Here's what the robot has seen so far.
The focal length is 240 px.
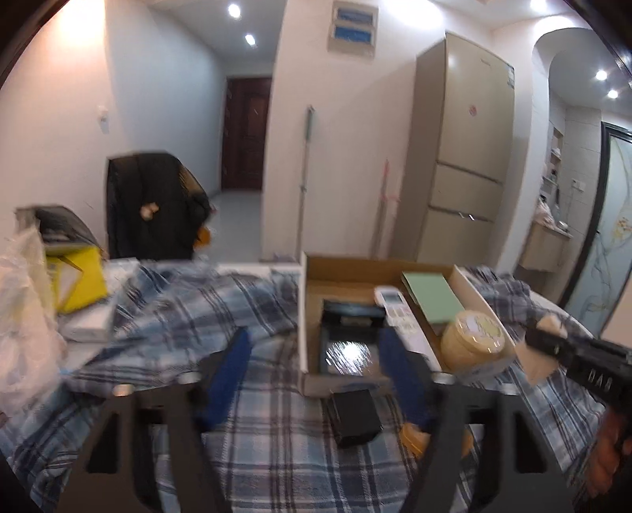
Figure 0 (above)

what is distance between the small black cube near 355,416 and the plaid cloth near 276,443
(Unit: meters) 0.06 meters
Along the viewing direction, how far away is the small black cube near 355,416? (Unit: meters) 0.15 meters
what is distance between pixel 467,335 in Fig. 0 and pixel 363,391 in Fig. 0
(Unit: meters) 0.12 meters
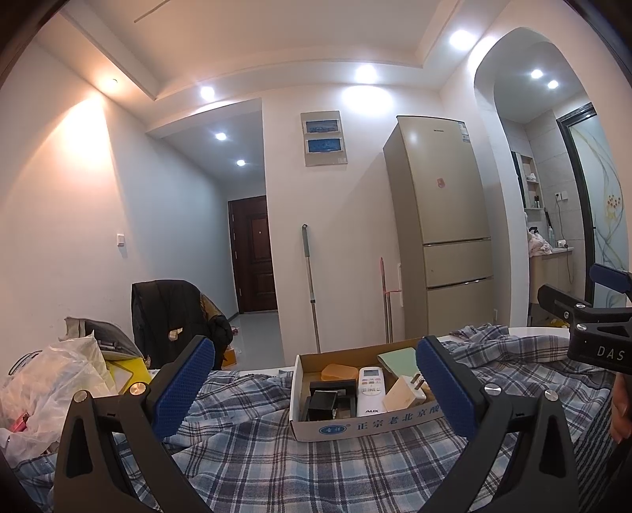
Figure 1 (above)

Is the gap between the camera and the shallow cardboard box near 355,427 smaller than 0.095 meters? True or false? false
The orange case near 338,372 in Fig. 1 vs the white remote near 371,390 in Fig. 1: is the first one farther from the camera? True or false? true
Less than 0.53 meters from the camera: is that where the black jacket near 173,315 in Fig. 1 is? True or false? false
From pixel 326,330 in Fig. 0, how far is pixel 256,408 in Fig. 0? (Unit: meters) 0.10 meters
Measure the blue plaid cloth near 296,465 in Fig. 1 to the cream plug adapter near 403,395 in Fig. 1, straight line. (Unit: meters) 0.15 meters
